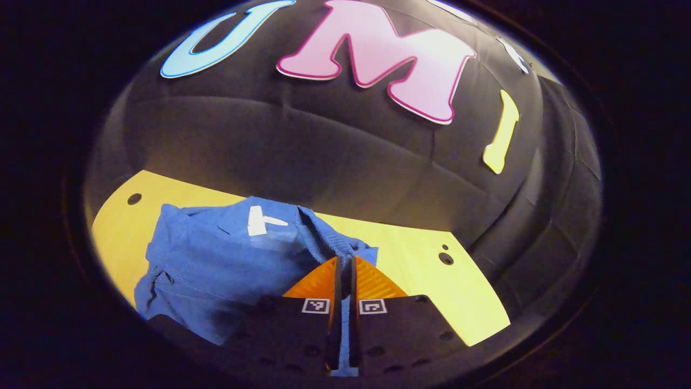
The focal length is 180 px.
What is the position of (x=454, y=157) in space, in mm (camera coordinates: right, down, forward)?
(237, -100, 305)

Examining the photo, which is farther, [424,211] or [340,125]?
[424,211]

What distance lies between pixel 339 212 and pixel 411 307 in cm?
32.6

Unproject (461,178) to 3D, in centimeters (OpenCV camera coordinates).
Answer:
(28.4, -5.6, 34.2)

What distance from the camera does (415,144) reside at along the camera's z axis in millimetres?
290

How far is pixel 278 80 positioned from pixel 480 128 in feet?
1.334

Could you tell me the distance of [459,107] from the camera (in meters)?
0.231

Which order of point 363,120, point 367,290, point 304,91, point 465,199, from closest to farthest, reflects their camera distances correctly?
point 367,290, point 304,91, point 363,120, point 465,199

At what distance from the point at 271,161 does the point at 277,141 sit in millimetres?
45

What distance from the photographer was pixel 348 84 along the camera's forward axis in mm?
213

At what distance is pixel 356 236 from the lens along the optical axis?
36.6cm

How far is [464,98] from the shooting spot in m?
0.216

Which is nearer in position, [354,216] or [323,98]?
[323,98]

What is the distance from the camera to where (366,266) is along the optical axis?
0.400ft

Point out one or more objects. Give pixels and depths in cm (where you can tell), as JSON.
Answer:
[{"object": "table", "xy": [421, 270], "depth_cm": 32.6}, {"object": "garment", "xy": [216, 254]}, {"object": "sleeve", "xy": [329, 243], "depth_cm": 16.0}]

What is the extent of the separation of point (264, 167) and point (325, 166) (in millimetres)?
116

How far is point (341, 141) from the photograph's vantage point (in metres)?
0.276

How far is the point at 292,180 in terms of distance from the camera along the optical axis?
321 millimetres
